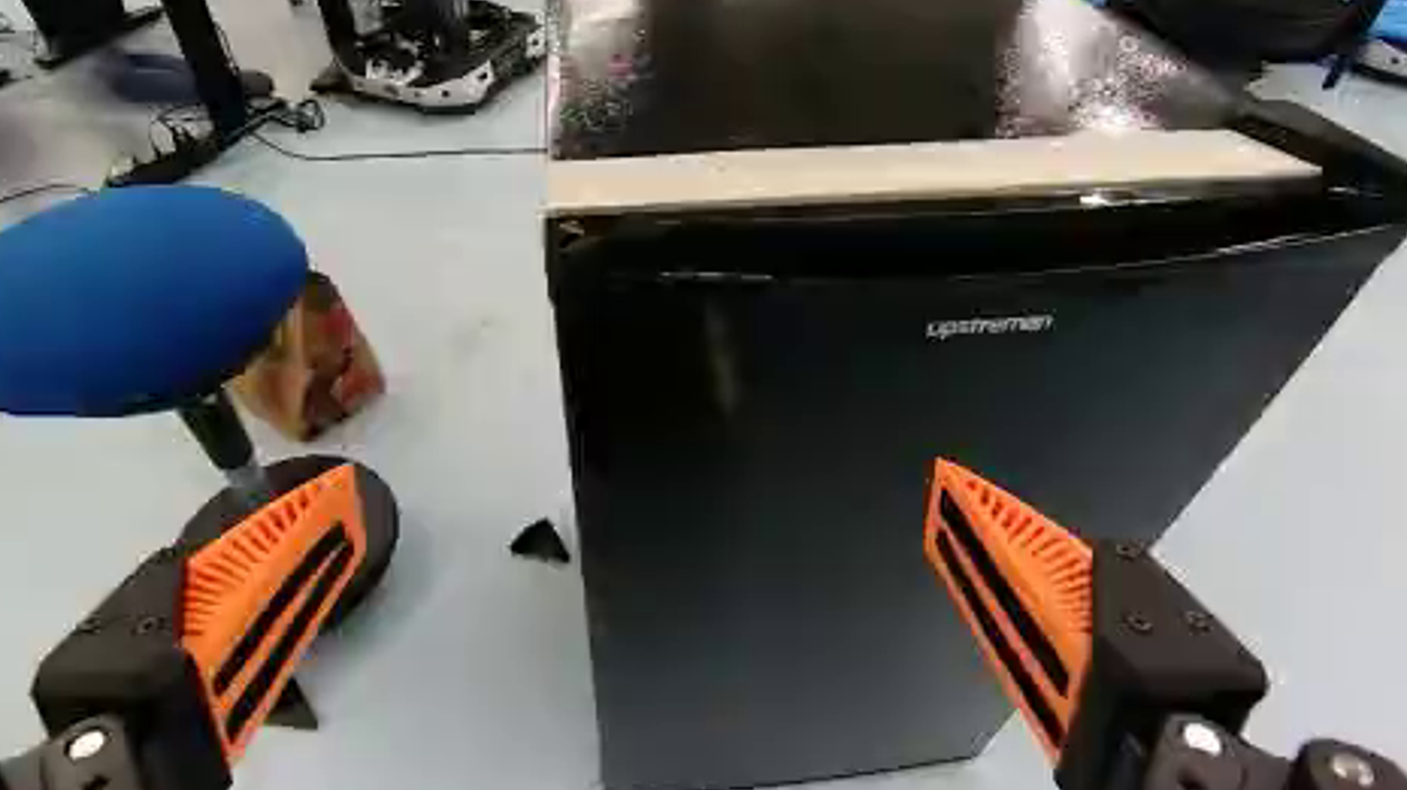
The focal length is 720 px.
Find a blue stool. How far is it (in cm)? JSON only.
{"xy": [122, 304], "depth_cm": 60.9}
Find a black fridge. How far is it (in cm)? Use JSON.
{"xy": [882, 506], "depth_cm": 48.6}
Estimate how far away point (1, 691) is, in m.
0.924
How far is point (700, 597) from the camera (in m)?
0.541
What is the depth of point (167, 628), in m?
0.122
